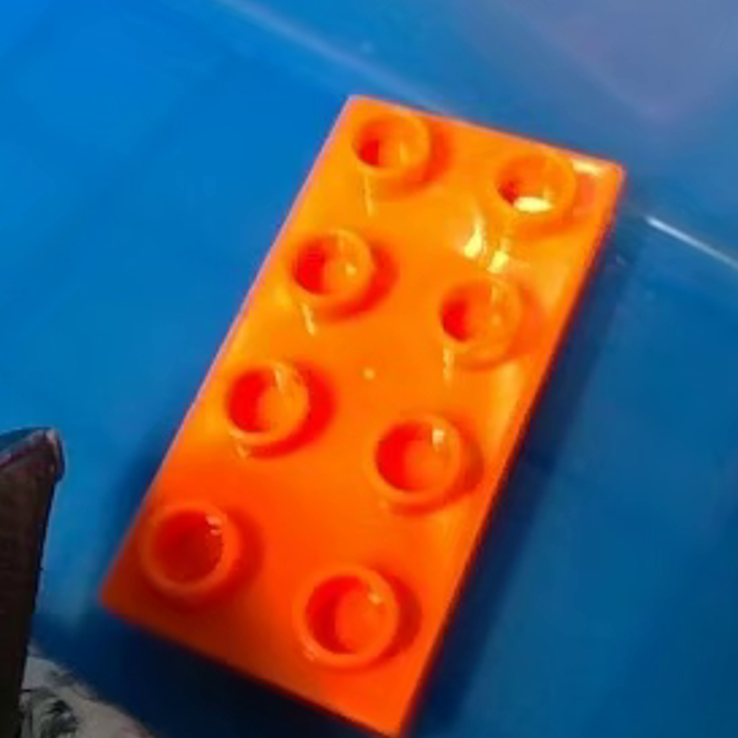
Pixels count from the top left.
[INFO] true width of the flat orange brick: 3 cm
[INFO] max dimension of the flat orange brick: 6 cm
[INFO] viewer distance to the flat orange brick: 10 cm
